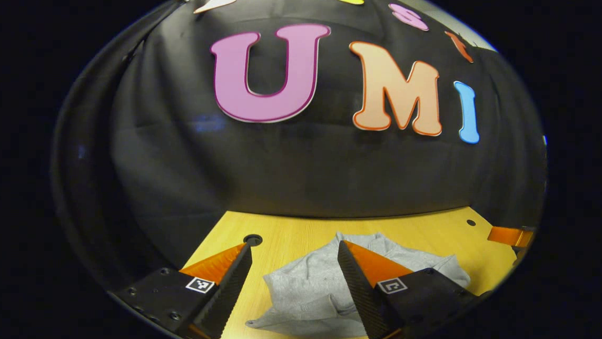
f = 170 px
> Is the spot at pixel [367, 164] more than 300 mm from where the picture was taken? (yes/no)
yes
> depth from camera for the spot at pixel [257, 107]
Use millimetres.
about 386 mm
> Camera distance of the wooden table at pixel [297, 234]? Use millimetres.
about 454 mm
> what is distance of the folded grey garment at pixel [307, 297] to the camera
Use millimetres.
about 224 mm
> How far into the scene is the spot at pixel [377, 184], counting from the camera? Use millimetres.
about 468 mm
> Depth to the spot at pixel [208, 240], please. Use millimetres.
about 390 mm
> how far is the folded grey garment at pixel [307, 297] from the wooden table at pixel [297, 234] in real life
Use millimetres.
about 237 mm
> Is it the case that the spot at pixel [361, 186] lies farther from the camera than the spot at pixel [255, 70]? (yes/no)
yes
